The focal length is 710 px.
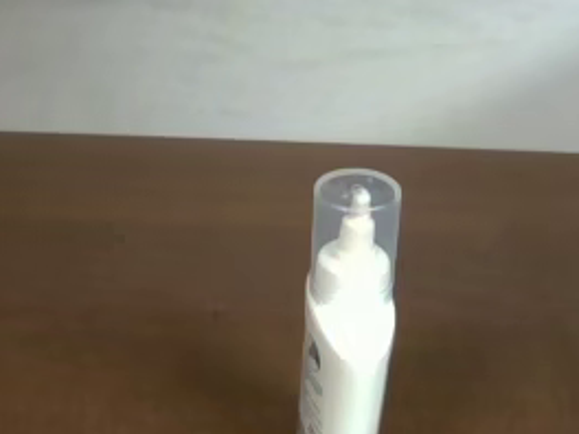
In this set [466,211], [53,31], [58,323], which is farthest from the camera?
[53,31]

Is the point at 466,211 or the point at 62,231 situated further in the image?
the point at 466,211

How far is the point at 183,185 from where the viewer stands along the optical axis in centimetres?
54.4

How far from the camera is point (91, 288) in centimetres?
42.3

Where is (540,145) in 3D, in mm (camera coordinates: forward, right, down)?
(629, 219, -62)

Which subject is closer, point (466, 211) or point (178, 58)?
point (466, 211)

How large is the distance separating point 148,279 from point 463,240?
0.215m

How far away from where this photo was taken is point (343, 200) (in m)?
0.242

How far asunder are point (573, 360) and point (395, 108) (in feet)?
0.957

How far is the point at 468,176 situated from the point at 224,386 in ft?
1.021

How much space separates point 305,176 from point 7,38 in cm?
27.1

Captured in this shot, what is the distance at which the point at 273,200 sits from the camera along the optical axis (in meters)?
0.529

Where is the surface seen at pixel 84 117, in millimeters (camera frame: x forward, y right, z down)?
(615, -178, -86)

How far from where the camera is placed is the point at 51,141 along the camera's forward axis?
1.979 ft

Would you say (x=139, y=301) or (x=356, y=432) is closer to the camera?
(x=356, y=432)

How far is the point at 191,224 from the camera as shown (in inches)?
19.44

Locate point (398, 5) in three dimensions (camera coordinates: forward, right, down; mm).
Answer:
(570, 86, -168)

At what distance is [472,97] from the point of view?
608 mm

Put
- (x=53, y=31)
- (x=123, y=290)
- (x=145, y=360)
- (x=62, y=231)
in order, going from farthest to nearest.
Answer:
(x=53, y=31) → (x=62, y=231) → (x=123, y=290) → (x=145, y=360)

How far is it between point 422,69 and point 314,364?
0.399 m

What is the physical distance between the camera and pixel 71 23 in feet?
1.888

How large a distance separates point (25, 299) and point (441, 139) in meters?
0.378

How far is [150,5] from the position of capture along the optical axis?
1.867 ft
